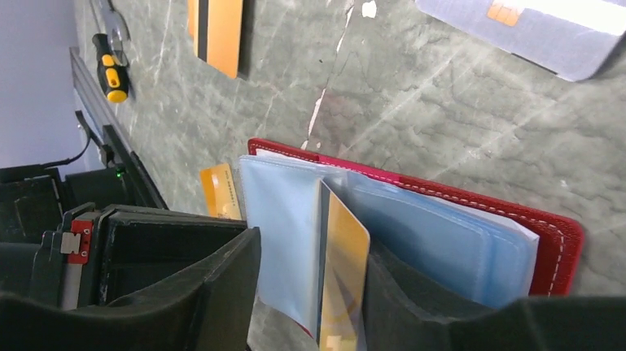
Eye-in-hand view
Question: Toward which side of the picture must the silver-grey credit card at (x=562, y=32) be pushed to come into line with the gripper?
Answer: Left.

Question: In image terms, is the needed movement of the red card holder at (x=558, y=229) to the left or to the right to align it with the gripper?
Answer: Left.

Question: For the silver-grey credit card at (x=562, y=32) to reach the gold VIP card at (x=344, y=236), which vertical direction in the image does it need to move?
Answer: Down.

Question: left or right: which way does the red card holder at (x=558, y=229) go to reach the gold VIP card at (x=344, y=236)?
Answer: Left.

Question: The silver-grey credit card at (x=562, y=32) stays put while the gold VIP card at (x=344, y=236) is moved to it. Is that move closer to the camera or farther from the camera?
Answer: Closer.

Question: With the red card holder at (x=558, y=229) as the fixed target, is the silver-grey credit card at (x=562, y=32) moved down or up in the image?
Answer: Down.

